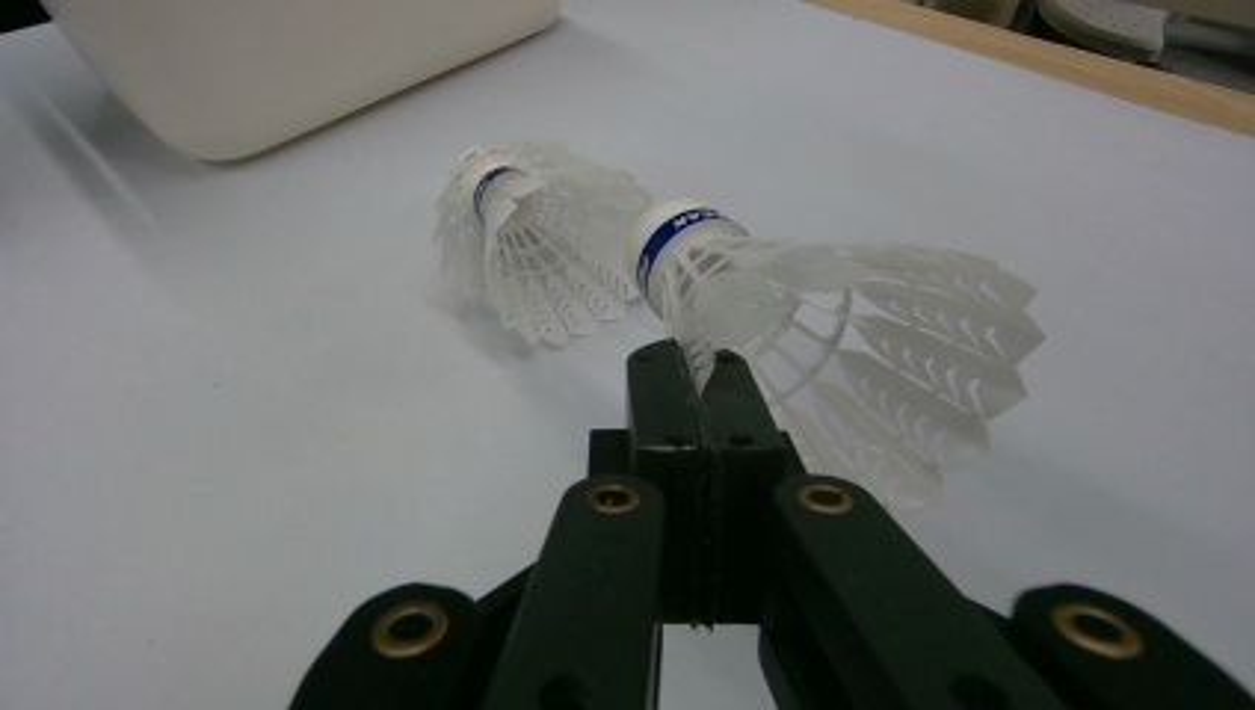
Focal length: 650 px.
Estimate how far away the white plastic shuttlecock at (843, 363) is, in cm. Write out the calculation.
Real size ≈ 6.7 cm
Opposite edges: (671, 331), (1023, 397)
Apparent size = √((1023 - 671)² + (397 - 331)²) = 358 px
Depth = focal length · real size / apparent size = 650 · 6.7 / 358 = 12.2 cm
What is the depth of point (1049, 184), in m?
0.276
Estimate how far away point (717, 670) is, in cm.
15.4
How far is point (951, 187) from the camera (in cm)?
27.8
